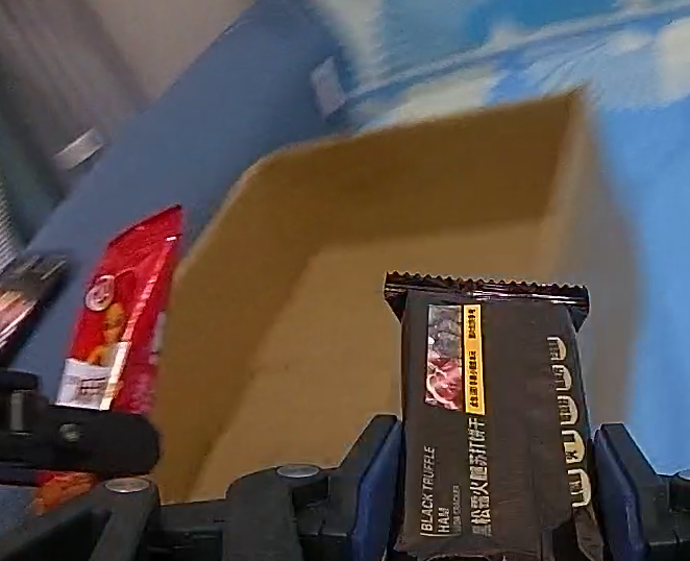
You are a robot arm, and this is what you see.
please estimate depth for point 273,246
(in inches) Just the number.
24.6
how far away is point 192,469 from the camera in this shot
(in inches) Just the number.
20.5
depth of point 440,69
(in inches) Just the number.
32.3
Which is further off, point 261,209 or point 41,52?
point 41,52
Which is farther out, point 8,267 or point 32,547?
point 8,267
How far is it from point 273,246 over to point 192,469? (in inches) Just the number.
7.6
